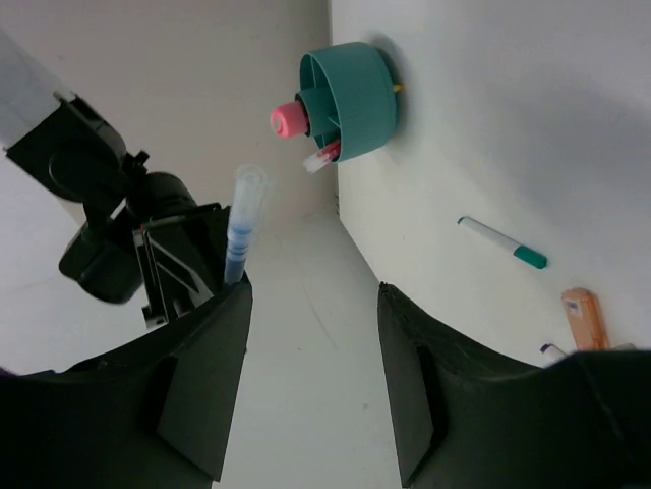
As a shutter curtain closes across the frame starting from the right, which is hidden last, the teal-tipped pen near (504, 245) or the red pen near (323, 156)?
The red pen.
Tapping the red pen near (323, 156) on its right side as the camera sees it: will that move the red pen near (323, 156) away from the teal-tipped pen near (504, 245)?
Yes.
